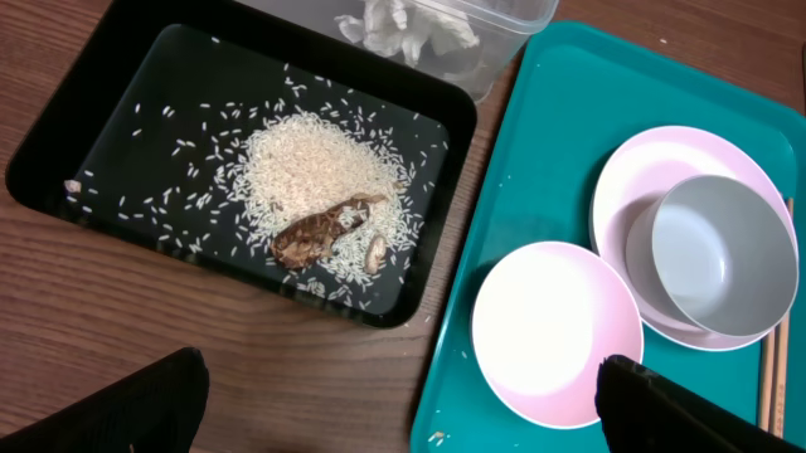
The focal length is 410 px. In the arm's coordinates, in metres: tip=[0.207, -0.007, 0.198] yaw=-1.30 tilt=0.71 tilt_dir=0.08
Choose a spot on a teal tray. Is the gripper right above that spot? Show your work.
Teal tray: at (602, 89)
Spot straight below the gripper: (355, 341)
Error right in the image ≈ 0.216 m
Error up in the image ≈ 0.223 m
Image right, in the arm's axes = (cos(yaw), sin(yaw)) = (cos(-1.30), sin(-1.30)) = (0.267, -0.964)
Image up, in the arm's axes = (-sin(yaw), cos(yaw)) = (0.964, 0.267)
Move = error right * image right + error up * image up = 0.216 * (0.267, -0.964) + 0.223 * (0.964, 0.267) = (0.273, -0.149) m
New position = tip + move = (0.207, -0.007) + (0.273, -0.149) = (0.480, -0.156) m
Distance to move = sqrt(0.273^2 + (-0.149)^2) = 0.311 m
Lined up (within 0.02 m)? 0.311 >= 0.02, so no
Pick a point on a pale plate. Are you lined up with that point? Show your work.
Pale plate: at (673, 152)
Spot straight below the gripper: (355, 341)
Error right in the image ≈ 0.266 m
Error up in the image ≈ 0.159 m
Image right, in the arm's axes = (cos(yaw), sin(yaw)) = (cos(-1.30), sin(-1.30)) = (0.267, -0.964)
Image up, in the arm's axes = (-sin(yaw), cos(yaw)) = (0.964, 0.267)
Move = error right * image right + error up * image up = 0.266 * (0.267, -0.964) + 0.159 * (0.964, 0.267) = (0.224, -0.214) m
New position = tip + move = (0.207, -0.007) + (0.224, -0.214) = (0.431, -0.221) m
Distance to move = sqrt(0.224^2 + (-0.214)^2) = 0.310 m
Lined up (within 0.02 m)? 0.310 >= 0.02, so no
